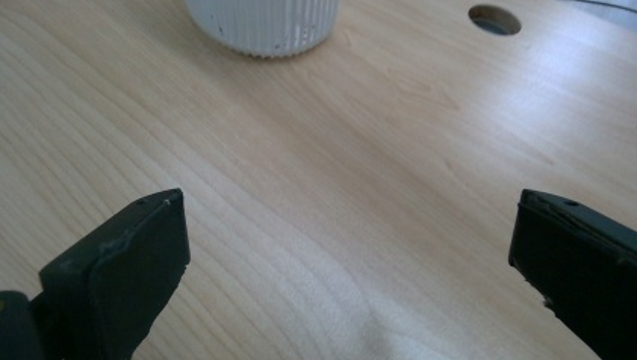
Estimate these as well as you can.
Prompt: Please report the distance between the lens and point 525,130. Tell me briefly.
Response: Roughly 23.2 centimetres from the viewpoint.

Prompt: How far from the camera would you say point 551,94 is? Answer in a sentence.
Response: It's about 25.5 centimetres away.

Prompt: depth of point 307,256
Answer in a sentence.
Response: The depth is 17.2 centimetres.

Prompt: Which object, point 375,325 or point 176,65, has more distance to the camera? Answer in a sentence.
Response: Point 176,65, it's more distant.

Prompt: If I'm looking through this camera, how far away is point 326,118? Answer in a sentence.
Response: It's roughly 22.3 centimetres from the lens.

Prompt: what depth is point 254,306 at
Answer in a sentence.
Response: The depth is 15.7 centimetres.

